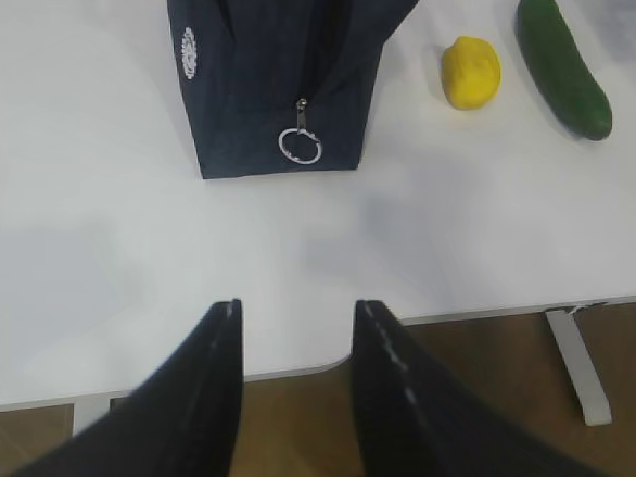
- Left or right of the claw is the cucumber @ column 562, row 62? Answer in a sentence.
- For alignment with the cucumber @ column 562, row 62, the direction of travel is right.
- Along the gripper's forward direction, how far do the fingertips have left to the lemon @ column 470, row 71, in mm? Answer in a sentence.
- In the gripper's forward direction, the gap from the tips to the lemon @ column 470, row 71 measures 359mm.
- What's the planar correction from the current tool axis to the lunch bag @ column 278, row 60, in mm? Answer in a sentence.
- The alignment correction needed for the lunch bag @ column 278, row 60 in the gripper frame is 10mm to the left and 39mm up.
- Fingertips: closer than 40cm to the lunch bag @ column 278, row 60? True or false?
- True.
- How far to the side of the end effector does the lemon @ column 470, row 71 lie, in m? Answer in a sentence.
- Measured left/right from the fingertips, the lemon @ column 470, row 71 sits 0.147m to the right.
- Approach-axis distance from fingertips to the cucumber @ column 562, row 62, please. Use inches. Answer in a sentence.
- For the fingertips to be even with the cucumber @ column 562, row 62, the arm must advance 14.5in.
